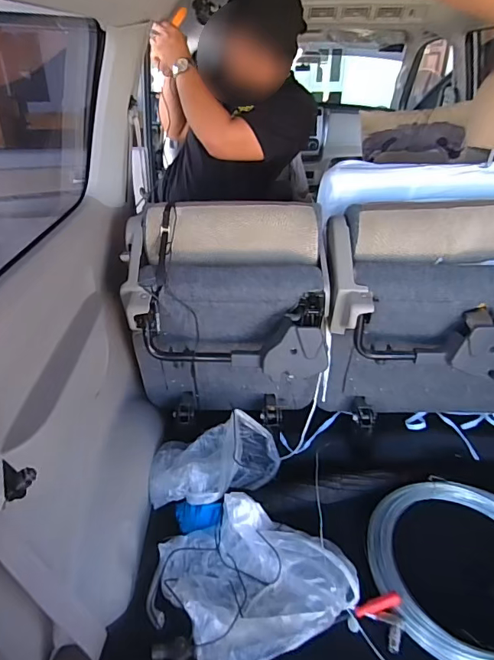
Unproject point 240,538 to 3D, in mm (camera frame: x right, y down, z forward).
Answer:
(-17, 468, 1021)

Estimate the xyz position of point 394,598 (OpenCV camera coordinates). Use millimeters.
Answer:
(300, 547, 949)

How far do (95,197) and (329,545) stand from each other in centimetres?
100.1

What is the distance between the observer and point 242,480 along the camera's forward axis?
1.167 meters

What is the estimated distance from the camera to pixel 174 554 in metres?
0.979

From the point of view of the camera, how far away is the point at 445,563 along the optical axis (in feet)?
3.567

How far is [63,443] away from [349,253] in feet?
2.344

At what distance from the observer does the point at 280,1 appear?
1.156m

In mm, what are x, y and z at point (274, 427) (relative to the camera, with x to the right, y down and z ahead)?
(73, 269, 1250)

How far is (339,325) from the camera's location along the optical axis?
41.55 inches

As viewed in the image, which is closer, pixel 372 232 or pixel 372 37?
pixel 372 232

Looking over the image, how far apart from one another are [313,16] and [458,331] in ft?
4.244

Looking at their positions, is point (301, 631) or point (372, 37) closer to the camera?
point (301, 631)

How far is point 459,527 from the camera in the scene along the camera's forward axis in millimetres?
1122

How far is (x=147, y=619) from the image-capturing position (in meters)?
0.912

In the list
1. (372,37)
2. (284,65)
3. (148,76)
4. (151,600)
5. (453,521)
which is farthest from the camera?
(372,37)

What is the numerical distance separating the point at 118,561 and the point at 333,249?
82.8cm

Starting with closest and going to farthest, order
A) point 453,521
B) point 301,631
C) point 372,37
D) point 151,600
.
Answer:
point 301,631
point 151,600
point 453,521
point 372,37

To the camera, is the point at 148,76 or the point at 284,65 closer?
the point at 284,65

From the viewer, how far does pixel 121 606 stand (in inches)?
35.46

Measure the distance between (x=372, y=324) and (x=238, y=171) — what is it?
67.1 cm

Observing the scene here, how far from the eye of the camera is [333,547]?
103.0cm

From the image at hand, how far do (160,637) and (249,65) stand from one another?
1431 millimetres
